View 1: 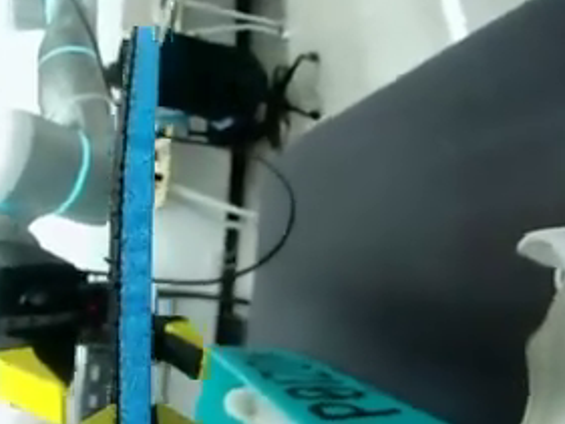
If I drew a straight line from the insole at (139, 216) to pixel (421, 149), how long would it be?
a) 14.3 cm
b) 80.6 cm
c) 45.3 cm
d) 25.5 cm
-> c)
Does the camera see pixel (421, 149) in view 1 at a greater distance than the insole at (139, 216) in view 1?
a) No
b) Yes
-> b)
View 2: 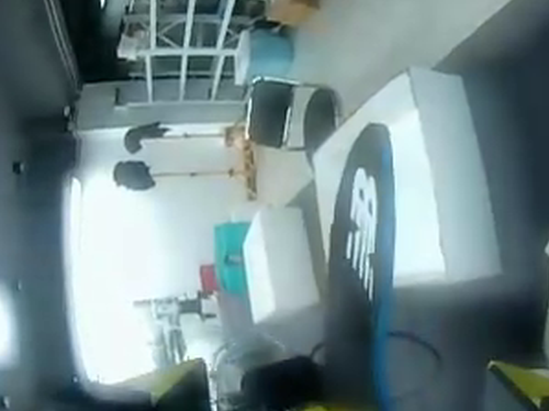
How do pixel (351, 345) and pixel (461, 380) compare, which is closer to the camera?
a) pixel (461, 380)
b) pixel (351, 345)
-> b)
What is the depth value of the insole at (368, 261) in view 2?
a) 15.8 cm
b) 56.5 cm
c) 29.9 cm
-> a)
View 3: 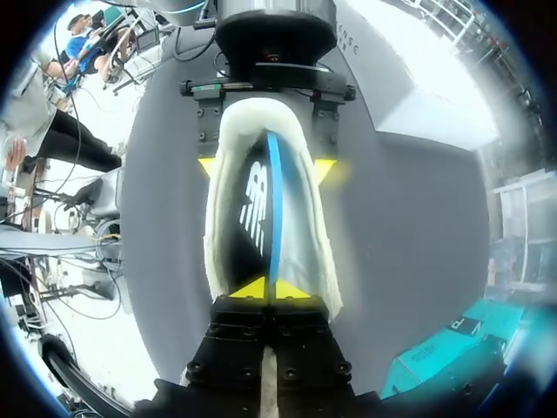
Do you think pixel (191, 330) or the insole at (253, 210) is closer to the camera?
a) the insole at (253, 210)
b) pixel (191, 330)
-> a)
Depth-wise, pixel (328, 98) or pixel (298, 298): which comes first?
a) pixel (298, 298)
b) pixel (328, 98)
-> a)
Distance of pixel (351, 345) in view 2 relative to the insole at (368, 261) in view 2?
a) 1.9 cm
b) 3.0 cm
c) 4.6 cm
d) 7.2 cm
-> c)
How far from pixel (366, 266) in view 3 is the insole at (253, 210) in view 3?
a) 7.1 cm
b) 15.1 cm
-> b)
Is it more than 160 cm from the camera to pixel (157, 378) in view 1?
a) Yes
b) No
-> a)
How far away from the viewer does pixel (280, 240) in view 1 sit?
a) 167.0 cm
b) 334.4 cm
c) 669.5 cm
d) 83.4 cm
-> d)
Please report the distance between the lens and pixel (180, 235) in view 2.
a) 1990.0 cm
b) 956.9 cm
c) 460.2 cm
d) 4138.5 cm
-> c)
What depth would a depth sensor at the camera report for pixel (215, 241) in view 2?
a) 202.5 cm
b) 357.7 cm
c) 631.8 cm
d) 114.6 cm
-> a)
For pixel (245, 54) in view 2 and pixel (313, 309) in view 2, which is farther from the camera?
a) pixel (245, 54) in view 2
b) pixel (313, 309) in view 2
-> a)
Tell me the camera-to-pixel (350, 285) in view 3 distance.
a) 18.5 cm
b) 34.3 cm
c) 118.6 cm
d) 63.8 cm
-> a)
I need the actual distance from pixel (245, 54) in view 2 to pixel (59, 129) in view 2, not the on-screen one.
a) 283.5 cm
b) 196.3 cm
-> a)
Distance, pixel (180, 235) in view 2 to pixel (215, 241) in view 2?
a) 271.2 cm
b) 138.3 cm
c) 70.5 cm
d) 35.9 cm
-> a)
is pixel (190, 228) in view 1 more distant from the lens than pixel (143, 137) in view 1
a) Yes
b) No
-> a)
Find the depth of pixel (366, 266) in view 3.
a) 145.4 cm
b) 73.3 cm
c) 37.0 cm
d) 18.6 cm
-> d)
